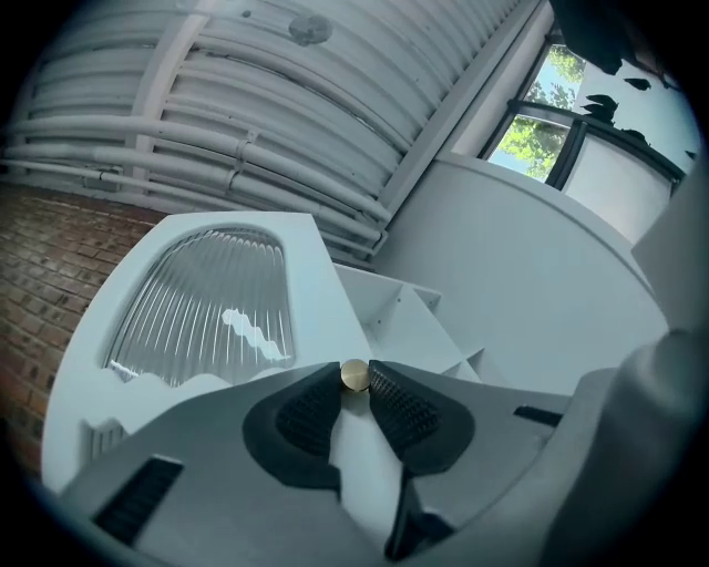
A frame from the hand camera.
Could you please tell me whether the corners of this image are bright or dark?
The corners of the image are dark.

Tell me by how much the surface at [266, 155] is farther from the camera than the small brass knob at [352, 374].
About 603 mm.

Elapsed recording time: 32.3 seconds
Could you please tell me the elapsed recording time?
The elapsed recording time is 32.3 seconds.

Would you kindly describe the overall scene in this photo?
A gripper with black textured fingertips is at a small gold-coloured knob, beside an open white cabinet door with ribbed glass. Behind it are white shelf compartments and a pale wall, with a brick wall to the left and a white ridged ceiling with pipes above. Green leaves can be seen through a window at the upper right.

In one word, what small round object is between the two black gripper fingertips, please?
Knob

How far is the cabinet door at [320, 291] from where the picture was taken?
About 159 mm.

